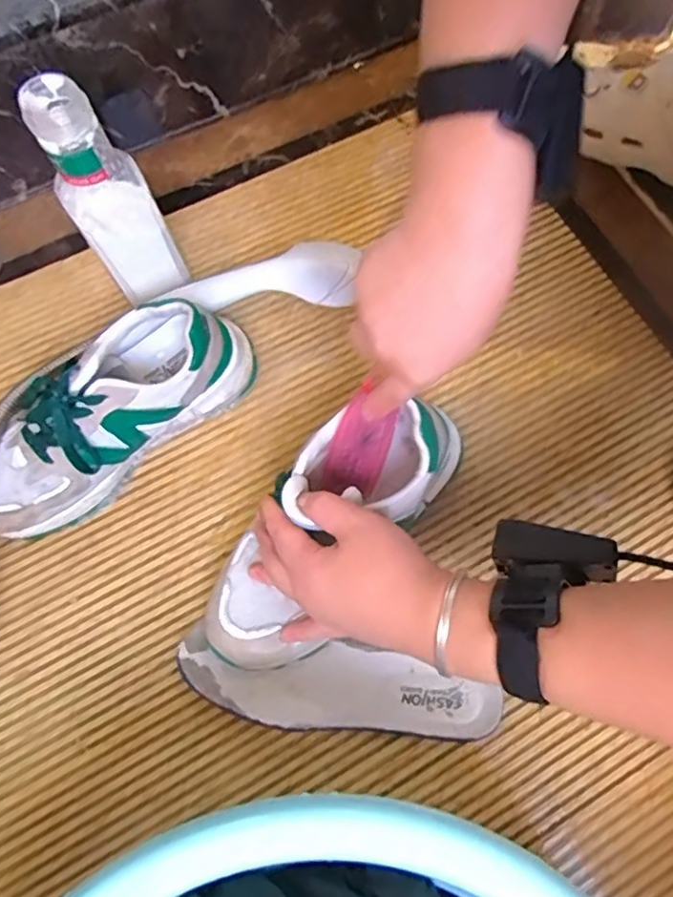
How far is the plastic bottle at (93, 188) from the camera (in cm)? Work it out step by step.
Edges: (34, 76), (164, 293)
Real span: about 19.5 cm
Span in the image = sqrt((164 - 34)^2 + (293 - 76)^2) = 253 px
Focal length: about 620 px
Depth = focal length * real span / span in the image = 620 * 19.5 / 253 = 47.8 cm
